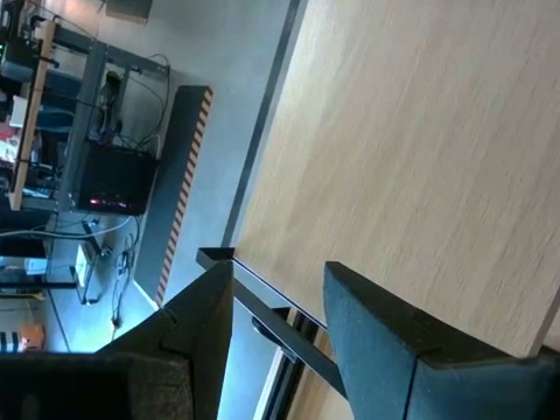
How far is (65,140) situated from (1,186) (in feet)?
2.325

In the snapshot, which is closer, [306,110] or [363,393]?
[363,393]

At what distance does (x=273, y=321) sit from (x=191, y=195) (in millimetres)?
2206

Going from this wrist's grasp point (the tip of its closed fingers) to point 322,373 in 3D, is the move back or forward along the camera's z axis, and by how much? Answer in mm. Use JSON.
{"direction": "forward", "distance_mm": 74}

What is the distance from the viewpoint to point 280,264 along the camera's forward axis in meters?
0.261

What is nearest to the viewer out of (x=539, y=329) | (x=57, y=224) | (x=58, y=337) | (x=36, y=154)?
(x=539, y=329)

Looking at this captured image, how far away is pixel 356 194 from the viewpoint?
0.733 ft

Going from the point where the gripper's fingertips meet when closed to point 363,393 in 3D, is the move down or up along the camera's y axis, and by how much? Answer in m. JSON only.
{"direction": "down", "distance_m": 0.018}

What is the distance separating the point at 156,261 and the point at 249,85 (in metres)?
1.354

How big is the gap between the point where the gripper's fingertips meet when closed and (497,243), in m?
0.109

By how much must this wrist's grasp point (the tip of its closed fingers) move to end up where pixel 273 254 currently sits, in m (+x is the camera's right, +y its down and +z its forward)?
(-0.006, 0.012, 0.157)

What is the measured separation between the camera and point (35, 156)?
2732mm

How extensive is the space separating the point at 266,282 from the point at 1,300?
17.016ft

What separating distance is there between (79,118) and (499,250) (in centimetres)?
291.1

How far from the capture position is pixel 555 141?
159mm

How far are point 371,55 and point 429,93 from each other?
0.048 meters

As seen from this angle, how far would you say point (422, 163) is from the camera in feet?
0.647

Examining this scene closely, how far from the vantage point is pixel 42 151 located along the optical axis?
108.34 inches

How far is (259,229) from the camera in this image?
0.281 m

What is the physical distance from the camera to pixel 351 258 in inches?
8.69

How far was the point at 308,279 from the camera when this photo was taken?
0.791ft

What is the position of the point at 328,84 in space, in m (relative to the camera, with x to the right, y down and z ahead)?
(0.031, -0.081, 0.249)

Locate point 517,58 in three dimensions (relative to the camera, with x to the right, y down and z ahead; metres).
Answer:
(0.103, -0.066, 0.172)

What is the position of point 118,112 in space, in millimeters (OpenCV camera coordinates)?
(-1275, -768, 2880)

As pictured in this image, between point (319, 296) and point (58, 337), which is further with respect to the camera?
point (58, 337)

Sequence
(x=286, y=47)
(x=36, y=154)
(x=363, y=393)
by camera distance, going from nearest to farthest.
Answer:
(x=363, y=393), (x=286, y=47), (x=36, y=154)
